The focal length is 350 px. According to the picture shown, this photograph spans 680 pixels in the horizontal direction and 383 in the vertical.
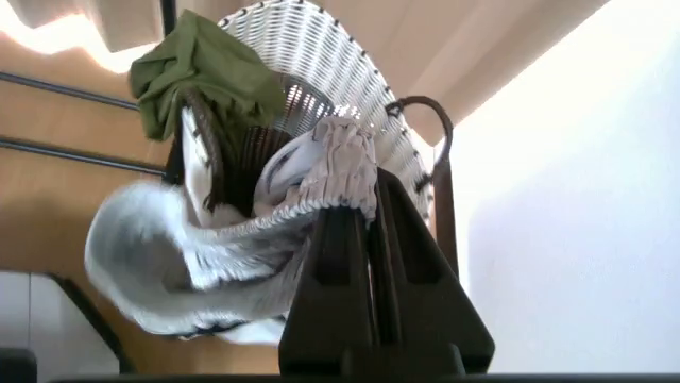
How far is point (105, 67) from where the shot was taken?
0.878 m

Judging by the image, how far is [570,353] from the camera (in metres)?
0.676

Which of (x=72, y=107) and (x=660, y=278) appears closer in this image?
(x=660, y=278)

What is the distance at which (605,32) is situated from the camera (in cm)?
70.7

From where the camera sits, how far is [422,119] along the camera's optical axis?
3.700ft

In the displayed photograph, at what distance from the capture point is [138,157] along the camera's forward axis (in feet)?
2.776

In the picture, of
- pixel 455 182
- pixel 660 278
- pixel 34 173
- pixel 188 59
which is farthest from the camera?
pixel 455 182

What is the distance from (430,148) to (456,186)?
18.5 cm

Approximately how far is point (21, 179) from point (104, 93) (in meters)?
0.272

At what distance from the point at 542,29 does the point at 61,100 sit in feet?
3.835

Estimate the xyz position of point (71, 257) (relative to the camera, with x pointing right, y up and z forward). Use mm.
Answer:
(-583, -140, 742)

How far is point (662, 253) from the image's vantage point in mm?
569

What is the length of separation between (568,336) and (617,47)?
0.594 metres

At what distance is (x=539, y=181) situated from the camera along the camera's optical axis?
31.65 inches

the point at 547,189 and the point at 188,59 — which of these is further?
the point at 547,189

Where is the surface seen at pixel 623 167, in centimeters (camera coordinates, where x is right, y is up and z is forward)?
(54.3, 5.0, 64.1)

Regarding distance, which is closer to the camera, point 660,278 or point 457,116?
point 660,278

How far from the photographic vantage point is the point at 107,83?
2.847 ft

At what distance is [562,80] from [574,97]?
0.057 m

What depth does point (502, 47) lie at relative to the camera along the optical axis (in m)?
0.873

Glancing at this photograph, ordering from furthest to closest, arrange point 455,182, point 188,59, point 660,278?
point 455,182 → point 660,278 → point 188,59

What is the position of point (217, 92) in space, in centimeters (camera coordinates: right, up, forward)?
(-14.3, 12.1, 40.6)

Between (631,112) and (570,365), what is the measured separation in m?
0.507
